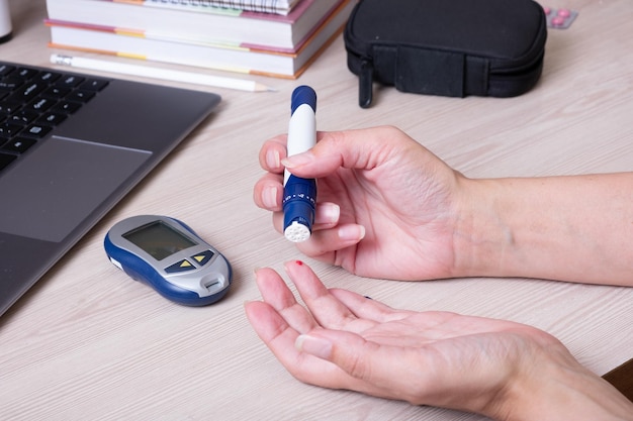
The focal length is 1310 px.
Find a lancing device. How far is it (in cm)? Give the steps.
Location: (292, 183)
Edges: (296, 241), (304, 86)
Size in the image = sqrt((304 - 296)**2 + (241 - 86)**2) = 155 px
Actual size ~ 9.8 cm
Depth = focal length * actual size / size in the image = 1310 * 9.8 / 155 = 82.8 cm
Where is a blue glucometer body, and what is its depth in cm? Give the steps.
Location: (169, 258)
Edges: (109, 230), (228, 289)
Size in the image = sqrt((228 - 109)**2 + (289 - 230)**2) = 133 px
Actual size ~ 8.2 cm
Depth = focal length * actual size / size in the image = 1310 * 8.2 / 133 = 80.8 cm
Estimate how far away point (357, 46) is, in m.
1.017
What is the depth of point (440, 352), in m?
0.711
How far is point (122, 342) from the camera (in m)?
0.779
